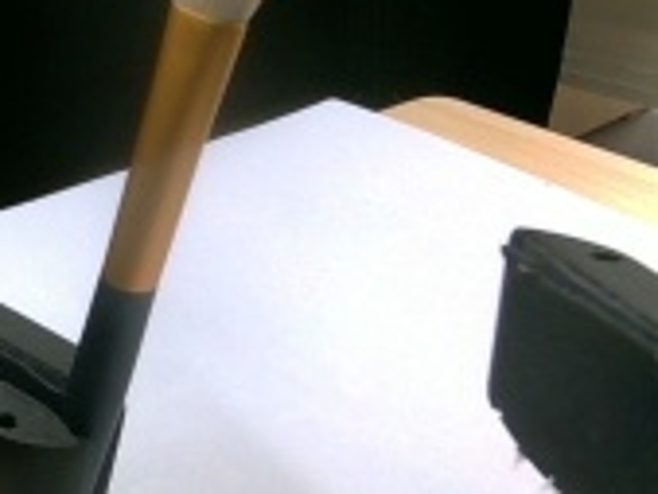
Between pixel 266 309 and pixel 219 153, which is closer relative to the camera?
pixel 266 309

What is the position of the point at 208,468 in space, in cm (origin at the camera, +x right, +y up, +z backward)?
(-4.7, -8.6, -32.8)

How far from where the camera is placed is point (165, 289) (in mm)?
432

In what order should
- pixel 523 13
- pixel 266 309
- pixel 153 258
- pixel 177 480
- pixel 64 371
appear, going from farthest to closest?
pixel 523 13, pixel 266 309, pixel 177 480, pixel 64 371, pixel 153 258

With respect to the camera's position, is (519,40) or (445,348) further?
(519,40)

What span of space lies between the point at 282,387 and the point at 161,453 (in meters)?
0.062

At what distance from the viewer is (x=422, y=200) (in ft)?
1.674

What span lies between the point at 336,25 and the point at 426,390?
1028 mm

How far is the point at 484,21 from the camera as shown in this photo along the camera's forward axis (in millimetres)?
1348

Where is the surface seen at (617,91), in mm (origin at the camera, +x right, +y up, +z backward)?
(514, 290, -1714)

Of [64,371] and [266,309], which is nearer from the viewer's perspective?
[64,371]

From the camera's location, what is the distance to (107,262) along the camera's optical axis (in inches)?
3.93

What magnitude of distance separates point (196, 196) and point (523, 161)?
0.221 m

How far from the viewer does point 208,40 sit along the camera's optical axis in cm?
8.5

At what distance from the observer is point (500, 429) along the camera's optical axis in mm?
351

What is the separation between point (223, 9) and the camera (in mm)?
83

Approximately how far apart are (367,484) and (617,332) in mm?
258

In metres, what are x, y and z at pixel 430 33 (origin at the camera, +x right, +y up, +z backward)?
(0.146, 0.328, -1.350)

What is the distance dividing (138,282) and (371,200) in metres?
0.416

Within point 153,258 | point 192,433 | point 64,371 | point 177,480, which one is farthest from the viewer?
point 192,433

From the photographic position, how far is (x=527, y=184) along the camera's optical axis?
52.5 centimetres

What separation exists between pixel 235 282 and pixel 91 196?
14.3 cm

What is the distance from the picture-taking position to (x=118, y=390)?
0.110 meters
